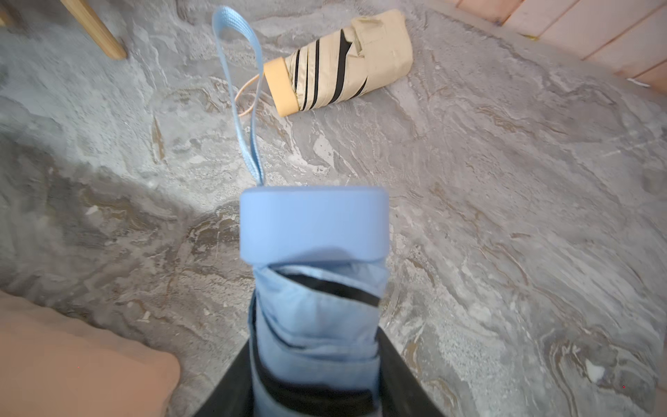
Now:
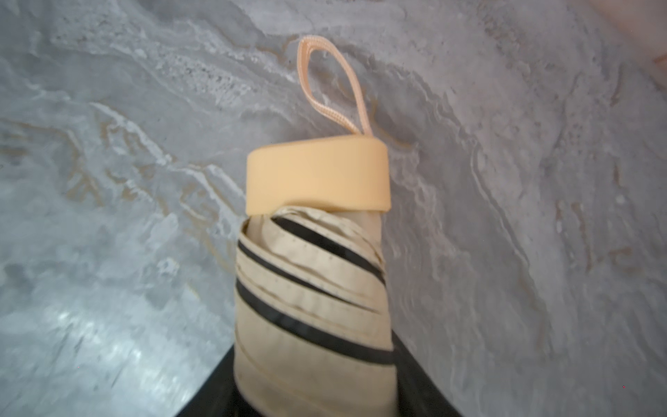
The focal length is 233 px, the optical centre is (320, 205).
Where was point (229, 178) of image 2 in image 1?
[264, 93]
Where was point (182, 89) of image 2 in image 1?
[240, 65]
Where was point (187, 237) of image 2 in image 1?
[253, 118]
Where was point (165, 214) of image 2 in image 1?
[243, 111]
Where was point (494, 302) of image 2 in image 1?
[385, 120]
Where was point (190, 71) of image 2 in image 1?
[241, 58]
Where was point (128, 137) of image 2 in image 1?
[223, 86]
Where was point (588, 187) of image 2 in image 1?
[418, 66]
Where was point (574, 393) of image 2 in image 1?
[430, 151]
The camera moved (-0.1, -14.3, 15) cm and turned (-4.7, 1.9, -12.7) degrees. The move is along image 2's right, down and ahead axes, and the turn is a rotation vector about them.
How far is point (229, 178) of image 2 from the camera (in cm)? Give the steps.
Match in image 1: (264, 93)
Lens distortion: small, but non-square pixels can throw off triangulation
Depth ≈ 10.7 cm
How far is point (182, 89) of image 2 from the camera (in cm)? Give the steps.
Match in image 1: (240, 65)
Lens distortion: small, but non-square pixels can throw off triangulation
Depth ≈ 10.8 cm
